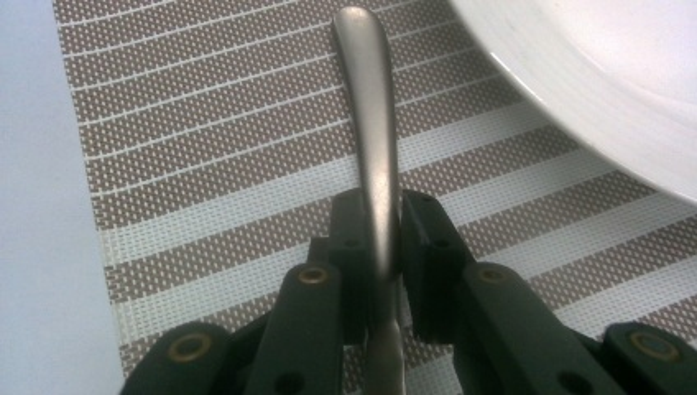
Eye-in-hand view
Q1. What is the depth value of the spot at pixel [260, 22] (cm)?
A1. 12.6

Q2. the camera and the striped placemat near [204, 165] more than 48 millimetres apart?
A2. Yes.

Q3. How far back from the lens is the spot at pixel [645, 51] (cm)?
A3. 12.5

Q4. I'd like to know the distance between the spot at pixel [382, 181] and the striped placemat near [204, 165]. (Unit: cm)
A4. 5.8

